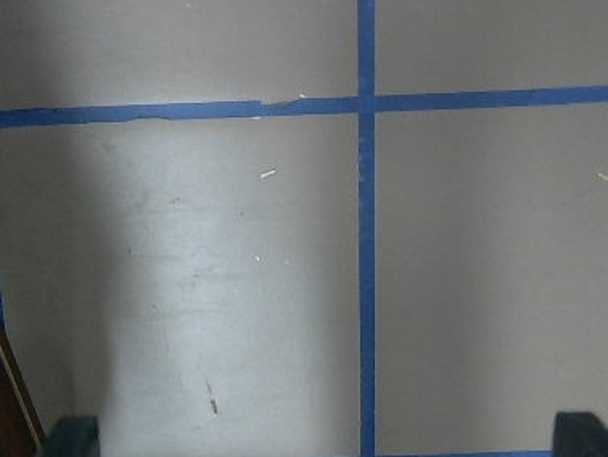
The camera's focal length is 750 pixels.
Report the point-to-point distance between point column 187, row 349 and point column 277, row 444. (Unit: millimeters) 88 mm
How far from the camera would you say point column 187, row 349 is (millimeters)? 479 mm
Estimate the distance from the camera to point column 182, row 417. (Unit: millimeters) 488 mm
What's the camera depth reading for point column 299, row 163 (millimeters)? 459 mm
is point column 143, row 424 closer than 670 mm to the camera yes
Depth estimate for point column 50, row 219, please. (Unit: millimeters) 458 mm
i need the depth for point column 24, row 295
(Unit: millimeters) 466 mm
